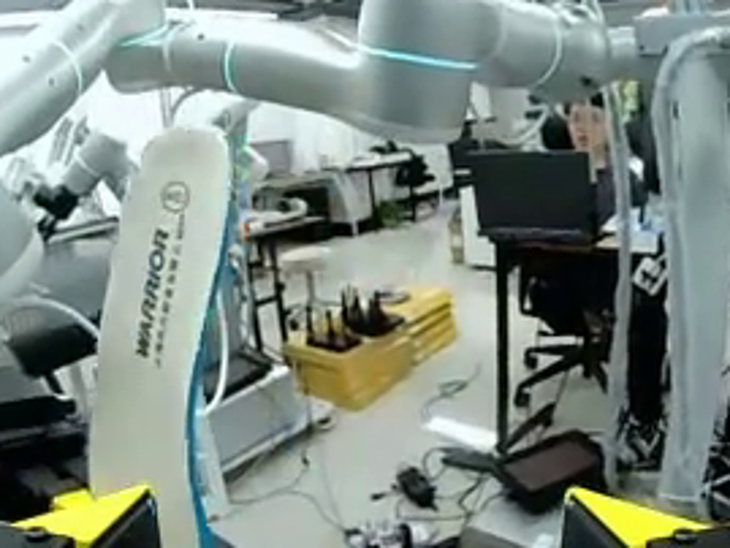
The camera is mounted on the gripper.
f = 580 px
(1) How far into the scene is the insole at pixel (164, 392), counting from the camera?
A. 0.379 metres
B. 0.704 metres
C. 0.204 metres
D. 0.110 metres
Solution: C
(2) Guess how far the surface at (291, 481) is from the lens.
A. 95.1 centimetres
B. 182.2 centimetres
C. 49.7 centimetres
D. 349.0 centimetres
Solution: B
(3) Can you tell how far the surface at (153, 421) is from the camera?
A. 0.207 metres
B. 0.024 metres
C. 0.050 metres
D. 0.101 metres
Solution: A
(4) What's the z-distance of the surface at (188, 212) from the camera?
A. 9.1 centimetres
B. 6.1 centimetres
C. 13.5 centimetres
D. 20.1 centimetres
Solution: D
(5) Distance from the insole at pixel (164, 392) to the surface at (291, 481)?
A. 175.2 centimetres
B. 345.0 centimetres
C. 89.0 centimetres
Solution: A
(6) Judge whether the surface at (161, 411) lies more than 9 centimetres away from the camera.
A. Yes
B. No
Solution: A
